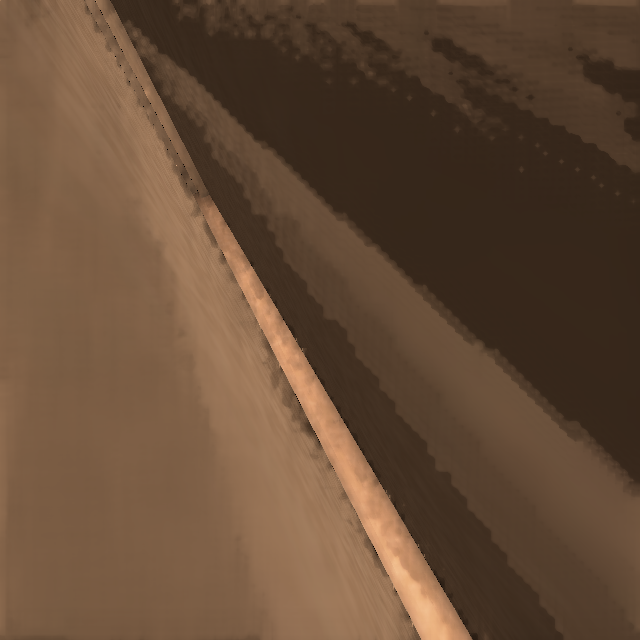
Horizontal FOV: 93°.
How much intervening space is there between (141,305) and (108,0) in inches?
95.19

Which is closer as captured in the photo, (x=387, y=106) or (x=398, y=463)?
(x=387, y=106)

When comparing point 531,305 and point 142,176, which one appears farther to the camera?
point 142,176

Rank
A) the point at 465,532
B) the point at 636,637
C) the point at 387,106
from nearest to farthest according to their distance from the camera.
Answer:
the point at 387,106 → the point at 636,637 → the point at 465,532

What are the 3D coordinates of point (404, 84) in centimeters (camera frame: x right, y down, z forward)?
(2.8, -7.8, 10.0)

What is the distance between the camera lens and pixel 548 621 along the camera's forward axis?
0.736 feet

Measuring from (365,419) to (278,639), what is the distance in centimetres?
51.6

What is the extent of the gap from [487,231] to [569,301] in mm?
31

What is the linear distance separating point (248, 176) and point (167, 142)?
227.7 cm

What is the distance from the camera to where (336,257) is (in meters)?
0.256

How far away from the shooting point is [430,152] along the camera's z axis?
104mm

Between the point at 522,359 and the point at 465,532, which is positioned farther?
the point at 465,532

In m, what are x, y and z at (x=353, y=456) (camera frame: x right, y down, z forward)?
(0.123, 0.501, 1.111)

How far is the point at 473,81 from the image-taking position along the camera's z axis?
79 mm

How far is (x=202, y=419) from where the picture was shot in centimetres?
12.9

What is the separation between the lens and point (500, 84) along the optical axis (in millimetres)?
73

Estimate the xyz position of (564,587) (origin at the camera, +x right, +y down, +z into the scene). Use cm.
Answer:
(14.0, 15.3, 17.4)

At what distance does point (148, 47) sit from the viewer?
90.2 cm

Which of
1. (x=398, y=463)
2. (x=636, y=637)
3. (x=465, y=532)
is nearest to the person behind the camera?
(x=636, y=637)

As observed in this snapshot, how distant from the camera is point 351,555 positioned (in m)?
0.356

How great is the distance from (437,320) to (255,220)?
54.5 cm

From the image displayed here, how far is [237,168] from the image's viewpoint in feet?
1.648
